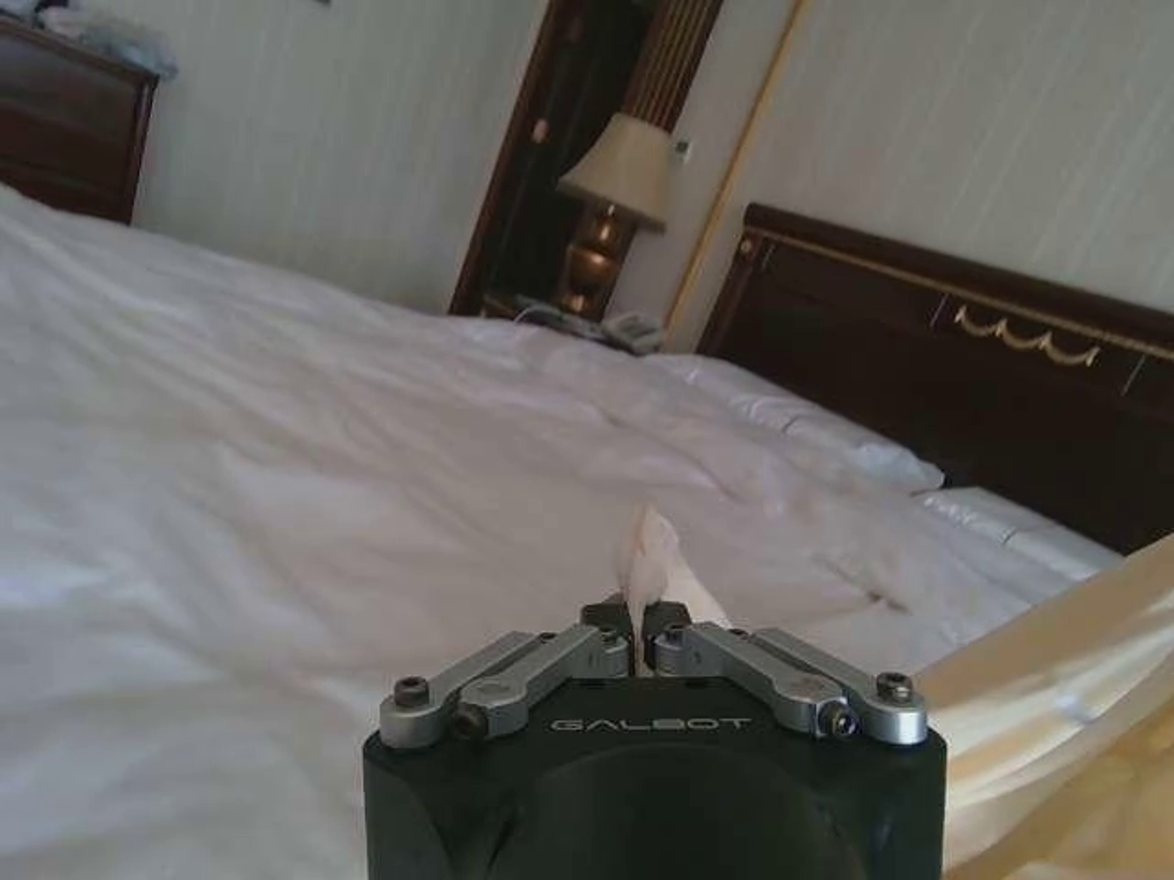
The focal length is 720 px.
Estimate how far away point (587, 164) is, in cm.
259.8
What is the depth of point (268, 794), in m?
0.332
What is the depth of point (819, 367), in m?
2.212
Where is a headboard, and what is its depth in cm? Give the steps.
Position in the image: (1020, 384)
Edge pixels: (929, 458), (995, 268)
Span in the image = √((995 − 929)² + (458 − 268)²) = 201 px
True span ≈ 51.9 cm
Depth = focal length × true span / span in the image = 720 × 51.9 / 201 = 185.9 cm
